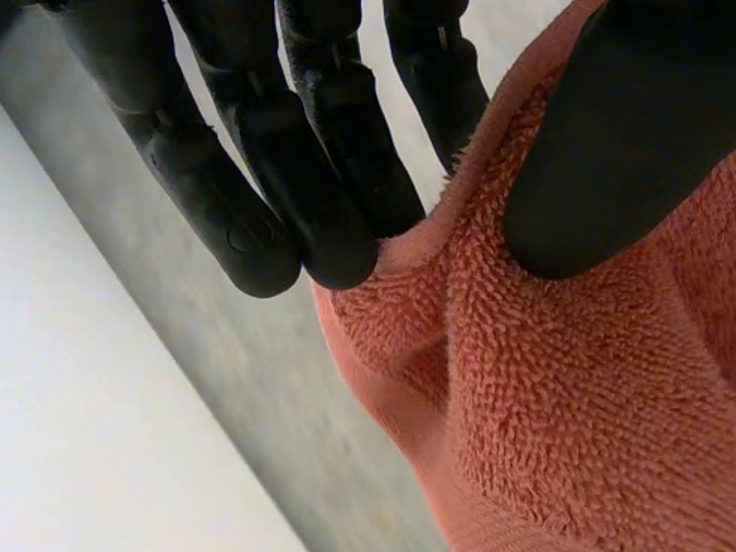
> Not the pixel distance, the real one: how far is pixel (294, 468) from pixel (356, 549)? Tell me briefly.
The segment joining pixel (294, 468) and pixel (356, 549) has a length of 15 cm.
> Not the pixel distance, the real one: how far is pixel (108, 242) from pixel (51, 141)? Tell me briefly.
The segment joining pixel (108, 242) and pixel (51, 141) has a length of 21 cm.
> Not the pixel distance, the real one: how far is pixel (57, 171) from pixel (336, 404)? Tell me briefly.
The segment joining pixel (57, 171) and pixel (336, 404) has a length of 64 cm.
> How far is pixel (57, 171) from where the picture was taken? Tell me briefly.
Measured from the camera, pixel (57, 171) is 105 cm away.
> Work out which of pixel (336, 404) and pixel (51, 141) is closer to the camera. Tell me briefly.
Of pixel (336, 404) and pixel (51, 141), the one in front from the camera's view is pixel (336, 404).
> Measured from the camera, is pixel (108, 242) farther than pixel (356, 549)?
yep
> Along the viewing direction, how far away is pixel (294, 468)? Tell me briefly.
Seen from the camera, pixel (294, 468) lies at a depth of 90 cm.
